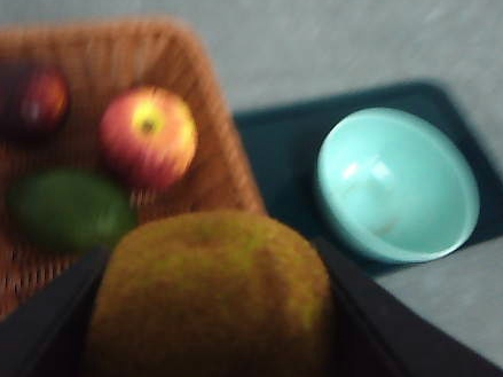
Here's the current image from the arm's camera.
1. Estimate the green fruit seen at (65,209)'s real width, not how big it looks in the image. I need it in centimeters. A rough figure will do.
5 centimeters
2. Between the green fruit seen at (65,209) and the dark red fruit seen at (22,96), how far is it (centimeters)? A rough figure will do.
8 centimeters
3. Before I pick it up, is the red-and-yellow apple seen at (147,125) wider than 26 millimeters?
yep
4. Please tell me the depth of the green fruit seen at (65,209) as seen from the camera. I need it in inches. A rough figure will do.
13 inches
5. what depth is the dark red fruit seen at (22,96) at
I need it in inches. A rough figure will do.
14 inches
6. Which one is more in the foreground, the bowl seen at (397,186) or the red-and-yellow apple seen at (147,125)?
the red-and-yellow apple
